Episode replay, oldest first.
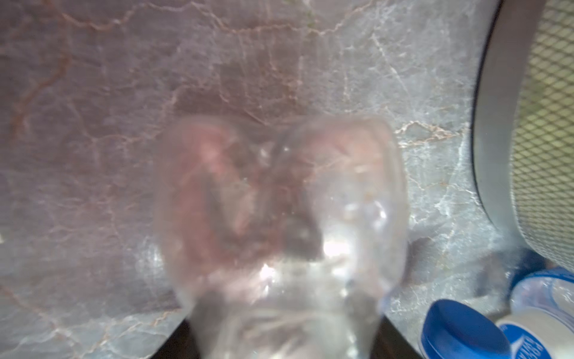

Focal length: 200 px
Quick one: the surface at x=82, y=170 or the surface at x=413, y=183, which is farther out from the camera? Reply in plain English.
The surface at x=413, y=183 is the more distant one.
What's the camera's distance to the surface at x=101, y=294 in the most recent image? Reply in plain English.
I'd estimate 84 mm.
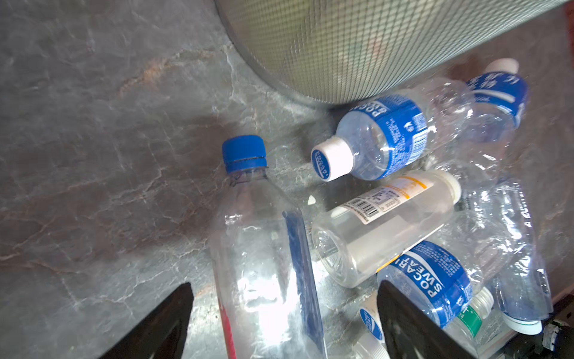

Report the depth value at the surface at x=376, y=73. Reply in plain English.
Maybe 139 mm.
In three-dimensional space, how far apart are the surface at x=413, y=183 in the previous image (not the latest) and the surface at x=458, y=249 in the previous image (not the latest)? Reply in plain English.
Best guess: 64 mm.
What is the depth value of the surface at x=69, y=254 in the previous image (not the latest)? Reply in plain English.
It's about 77 mm away.
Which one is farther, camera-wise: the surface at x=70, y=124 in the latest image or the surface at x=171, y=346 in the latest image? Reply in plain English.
That would be the surface at x=70, y=124 in the latest image.
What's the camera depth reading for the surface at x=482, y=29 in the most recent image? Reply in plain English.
Maybe 96 mm.
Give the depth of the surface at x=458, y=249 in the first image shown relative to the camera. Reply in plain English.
Its depth is about 131 mm.
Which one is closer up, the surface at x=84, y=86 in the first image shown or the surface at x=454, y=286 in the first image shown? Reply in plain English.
Pretty sure it's the surface at x=84, y=86 in the first image shown.
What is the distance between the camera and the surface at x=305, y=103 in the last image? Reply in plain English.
I'd estimate 200 mm.
